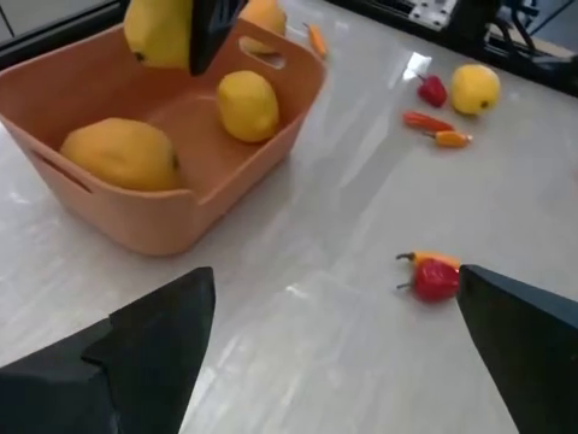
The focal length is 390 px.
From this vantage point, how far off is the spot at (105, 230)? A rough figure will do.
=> Its depth is about 25 cm.
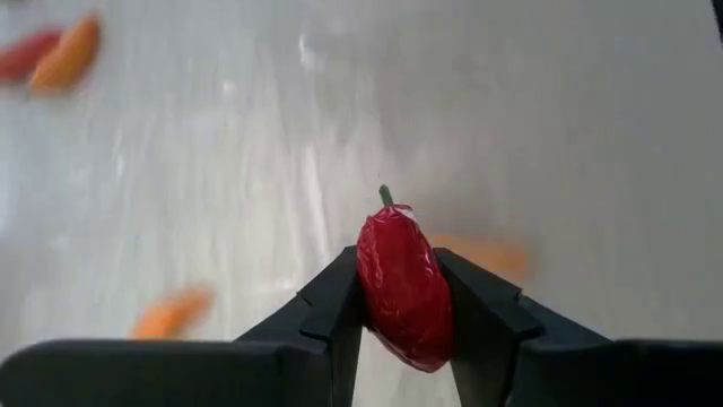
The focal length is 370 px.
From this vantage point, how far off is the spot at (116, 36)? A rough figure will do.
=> Its depth is about 21 cm.
